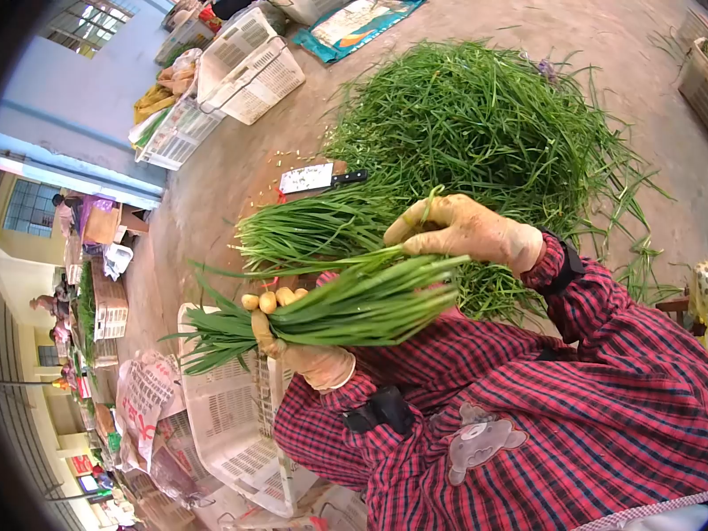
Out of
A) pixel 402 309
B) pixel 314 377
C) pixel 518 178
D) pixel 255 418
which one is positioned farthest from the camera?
pixel 255 418

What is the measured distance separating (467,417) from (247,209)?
0.81 m

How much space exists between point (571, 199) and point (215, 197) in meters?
1.60

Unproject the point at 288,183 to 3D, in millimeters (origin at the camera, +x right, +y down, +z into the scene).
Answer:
(-192, -233, 745)

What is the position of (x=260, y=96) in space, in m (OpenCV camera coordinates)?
(-0.494, -0.838, 1.122)

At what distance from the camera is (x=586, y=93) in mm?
644

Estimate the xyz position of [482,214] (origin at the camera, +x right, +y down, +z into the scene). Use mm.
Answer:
(136, -55, 265)

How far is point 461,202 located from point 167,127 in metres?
1.77

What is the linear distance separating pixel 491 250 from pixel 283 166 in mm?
684

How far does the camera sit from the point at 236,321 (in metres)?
0.33

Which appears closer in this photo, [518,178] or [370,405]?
[370,405]

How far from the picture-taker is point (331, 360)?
0.35 m

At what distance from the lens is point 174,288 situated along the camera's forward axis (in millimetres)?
1487

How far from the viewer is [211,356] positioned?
34.7 cm

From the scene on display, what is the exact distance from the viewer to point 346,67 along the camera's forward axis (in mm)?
1065

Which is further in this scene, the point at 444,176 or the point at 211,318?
the point at 444,176

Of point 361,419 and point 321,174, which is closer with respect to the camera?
point 361,419

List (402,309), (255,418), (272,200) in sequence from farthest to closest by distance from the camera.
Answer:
(255,418) → (272,200) → (402,309)

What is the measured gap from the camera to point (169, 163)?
1485 mm

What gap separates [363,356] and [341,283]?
167 millimetres

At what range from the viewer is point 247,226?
714 millimetres

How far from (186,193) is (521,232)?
6.070 feet

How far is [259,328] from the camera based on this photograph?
31.2cm
